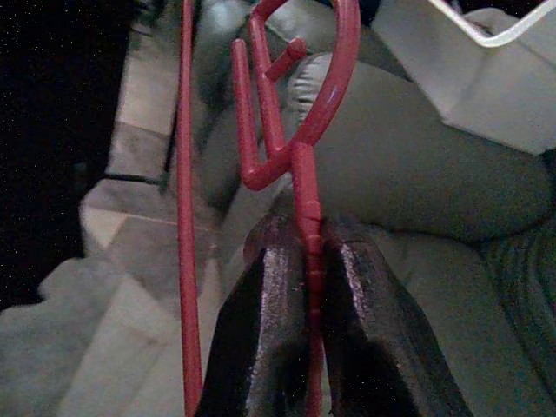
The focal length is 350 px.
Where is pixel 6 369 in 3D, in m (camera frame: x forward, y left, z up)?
(0.594, 0.462, -0.276)

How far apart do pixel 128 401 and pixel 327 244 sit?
72.6cm

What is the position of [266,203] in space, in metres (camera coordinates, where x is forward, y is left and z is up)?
(0.526, 0.021, 0.002)

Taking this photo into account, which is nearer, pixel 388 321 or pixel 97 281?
pixel 388 321

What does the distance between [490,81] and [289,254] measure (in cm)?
52.7

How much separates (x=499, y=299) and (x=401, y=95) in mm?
433

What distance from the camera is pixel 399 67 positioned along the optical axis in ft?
2.039

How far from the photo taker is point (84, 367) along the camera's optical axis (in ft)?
2.111

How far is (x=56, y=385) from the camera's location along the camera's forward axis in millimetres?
611

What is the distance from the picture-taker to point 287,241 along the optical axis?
75mm

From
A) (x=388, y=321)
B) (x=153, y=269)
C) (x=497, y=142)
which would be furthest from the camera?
(x=153, y=269)

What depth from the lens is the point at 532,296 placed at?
2.101 feet

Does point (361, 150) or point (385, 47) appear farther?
point (385, 47)

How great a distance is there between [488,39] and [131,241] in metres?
0.771

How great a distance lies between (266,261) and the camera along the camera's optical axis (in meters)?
0.068

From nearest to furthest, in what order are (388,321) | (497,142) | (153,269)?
(388,321)
(497,142)
(153,269)

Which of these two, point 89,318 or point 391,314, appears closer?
point 391,314

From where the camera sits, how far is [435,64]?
556mm

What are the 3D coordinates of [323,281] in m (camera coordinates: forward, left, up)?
(0.081, -0.010, -0.017)

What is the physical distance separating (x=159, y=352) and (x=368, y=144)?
1.905ft

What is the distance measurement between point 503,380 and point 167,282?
654mm

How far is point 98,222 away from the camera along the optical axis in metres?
0.809

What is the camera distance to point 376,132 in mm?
462
